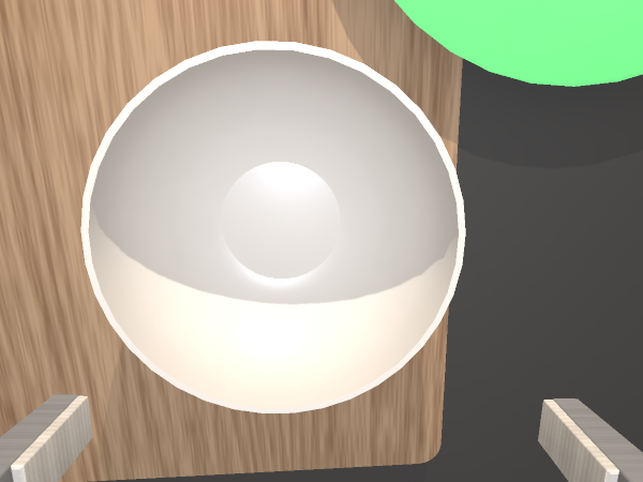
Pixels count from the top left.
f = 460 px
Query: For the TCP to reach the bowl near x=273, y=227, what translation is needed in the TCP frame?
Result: Should be 0.9 inches left, 0.5 inches up and 6.3 inches forward.
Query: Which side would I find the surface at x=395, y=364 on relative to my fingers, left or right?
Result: It's right for the surface at x=395, y=364.
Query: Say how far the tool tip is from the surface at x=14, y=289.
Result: About 9.1 inches straight-line.
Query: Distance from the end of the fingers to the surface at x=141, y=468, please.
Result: Looks like 9.7 inches.
